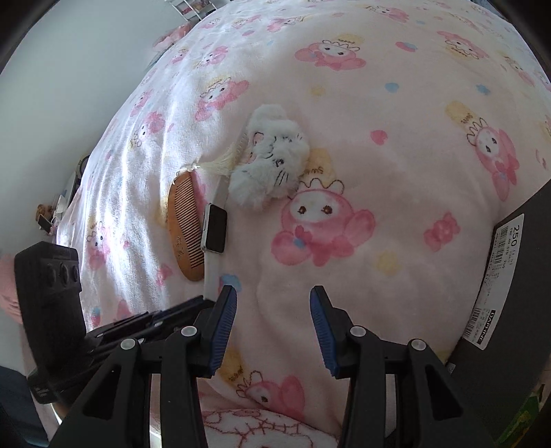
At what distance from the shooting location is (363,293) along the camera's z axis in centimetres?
13.7

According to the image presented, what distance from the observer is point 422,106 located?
0.136 meters

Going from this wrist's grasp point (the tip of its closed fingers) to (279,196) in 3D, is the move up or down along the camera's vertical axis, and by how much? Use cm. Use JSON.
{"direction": "up", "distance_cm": 6.9}

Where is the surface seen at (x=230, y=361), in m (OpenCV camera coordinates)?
(-0.037, 0.111, 0.162)

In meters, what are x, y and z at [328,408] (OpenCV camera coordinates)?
(0.043, 0.132, 0.119)

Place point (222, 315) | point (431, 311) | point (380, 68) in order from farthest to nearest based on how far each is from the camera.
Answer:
point (380, 68) > point (431, 311) > point (222, 315)

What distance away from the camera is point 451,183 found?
0.393 feet

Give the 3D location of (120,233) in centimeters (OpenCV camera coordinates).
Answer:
(-21.7, -0.4, 24.6)

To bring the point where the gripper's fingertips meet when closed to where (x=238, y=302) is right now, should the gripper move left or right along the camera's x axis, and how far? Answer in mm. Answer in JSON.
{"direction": "left", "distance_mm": 30}

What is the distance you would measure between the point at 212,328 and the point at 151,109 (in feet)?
1.374

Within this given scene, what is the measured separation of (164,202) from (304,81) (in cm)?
21.9

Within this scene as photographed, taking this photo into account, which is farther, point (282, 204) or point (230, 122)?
point (230, 122)

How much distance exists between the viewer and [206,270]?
0.179 m

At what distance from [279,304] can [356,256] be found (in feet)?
0.227

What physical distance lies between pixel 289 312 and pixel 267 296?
2.2 cm

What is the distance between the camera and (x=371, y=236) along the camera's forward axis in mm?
144

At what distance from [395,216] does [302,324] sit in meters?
0.107

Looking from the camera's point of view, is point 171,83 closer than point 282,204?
No

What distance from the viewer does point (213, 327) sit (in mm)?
80

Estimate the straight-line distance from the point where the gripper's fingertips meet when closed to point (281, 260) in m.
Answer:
0.043

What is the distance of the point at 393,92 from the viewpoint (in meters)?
0.149

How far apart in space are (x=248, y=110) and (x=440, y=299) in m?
0.256

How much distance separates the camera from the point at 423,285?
0.120 meters

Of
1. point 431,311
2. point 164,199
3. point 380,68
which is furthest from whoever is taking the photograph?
point 164,199

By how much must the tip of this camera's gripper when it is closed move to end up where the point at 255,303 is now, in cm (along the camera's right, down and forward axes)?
(-1.5, 1.8, 3.8)

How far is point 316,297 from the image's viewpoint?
10.6 centimetres

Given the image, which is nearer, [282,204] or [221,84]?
[282,204]
